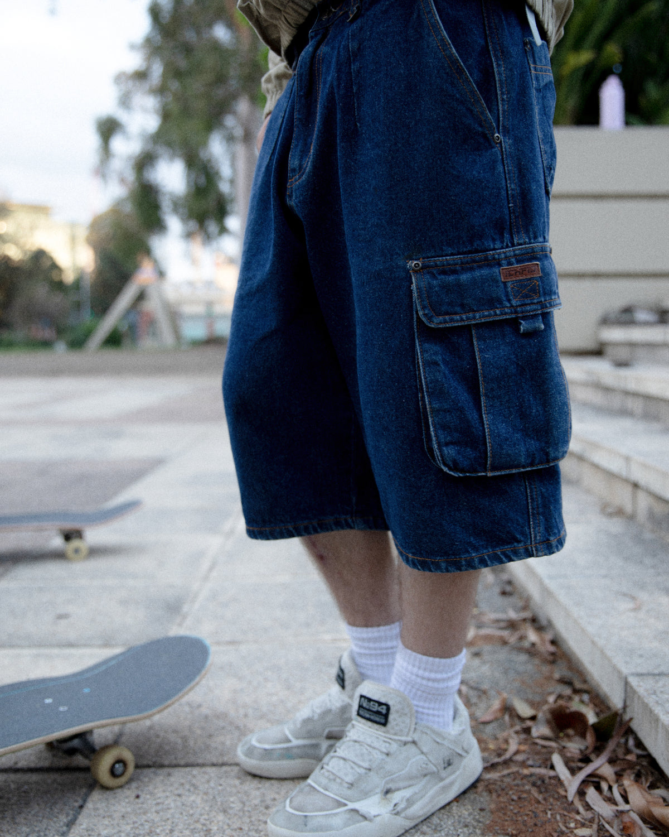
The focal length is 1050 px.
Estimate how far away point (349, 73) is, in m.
1.11
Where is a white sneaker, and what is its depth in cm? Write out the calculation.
Position in the image: (304, 732)
Edge pixels: (255, 774), (360, 681)
Size in pixels = sqrt((360 - 255)**2 + (774 - 681)**2) = 140 px
Real size ~ 17.5 cm
Depth = focal length * real size / size in pixels = 1050 * 17.5 / 140 = 131.2 cm
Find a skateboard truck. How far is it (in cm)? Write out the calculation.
Position in the image: (100, 759)
Edge pixels: (57, 738), (131, 774)
Size in pixels = sqrt((131 - 57)**2 + (774 - 738)**2) = 82 px
Real size ~ 10.0 cm
Depth = focal length * real size / size in pixels = 1050 * 10.0 / 82 = 128.0 cm
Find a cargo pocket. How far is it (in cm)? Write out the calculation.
Position in the image: (490, 361)
Edge pixels: (480, 254), (500, 472)
Size in pixels = sqrt((500 - 480)**2 + (472 - 254)**2) = 219 px
Real size ~ 22.5 cm
Depth = focal length * real size / size in pixels = 1050 * 22.5 / 219 = 107.9 cm
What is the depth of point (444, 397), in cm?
107.6
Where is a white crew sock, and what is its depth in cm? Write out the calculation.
Position in the image: (429, 684)
Edge pixels: (401, 643), (452, 724)
Size in pixels = sqrt((452 - 401)**2 + (724 - 643)**2) = 96 px
Real size ~ 11.0 cm
Depth = focal length * real size / size in pixels = 1050 * 11.0 / 96 = 120.3 cm
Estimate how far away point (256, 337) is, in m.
1.21
